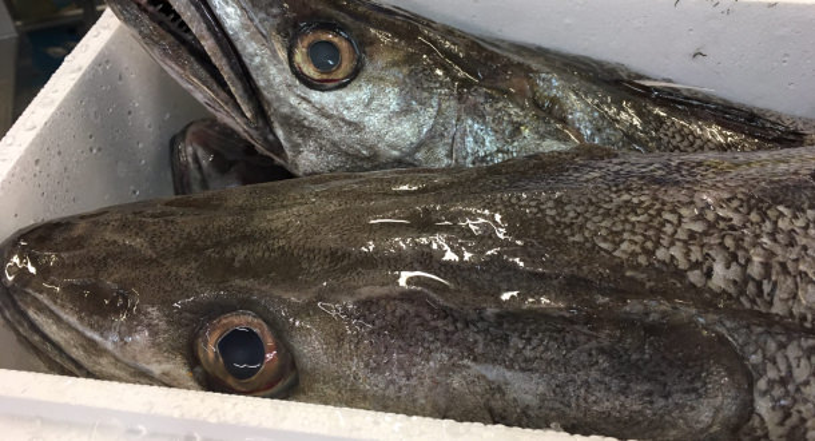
[request] At what distance from the camera does the fish at (217, 159) appear?
A) 22.9 cm B) 86.2 cm C) 44.4 cm D) 167.4 cm
[reply] C
